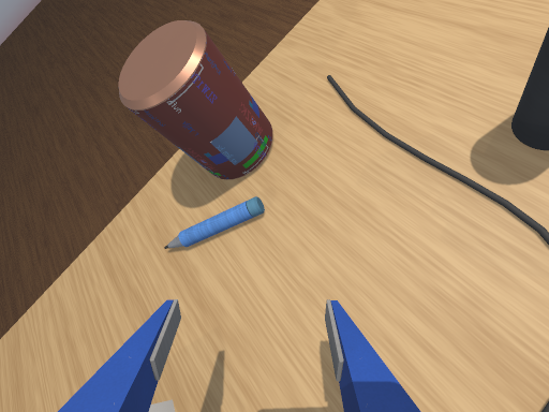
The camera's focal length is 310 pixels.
(1) what depth is the spot at (x=70, y=255) at
Solution: 143.4 centimetres
(2) Report the depth value at the marker at (x=218, y=223).
Solution: 25.3 centimetres
(3) Find the distance between the spot at (x=476, y=81) and the camera.
Solution: 22.1 centimetres
(4) How far is it from the marker at (x=218, y=223) over to the spot at (x=403, y=221)?
Solution: 14.1 centimetres
(5) camera-to-spot at (x=403, y=221) minus camera-to-spot at (x=502, y=303)?
Solution: 3.8 centimetres
(6) How much extra depth does the spot at (x=299, y=137) have over the can at (x=195, y=100)?
Solution: 7.2 centimetres
(7) From where this photo was taken, how far away is the spot at (x=190, y=361)?
Solution: 23.2 centimetres
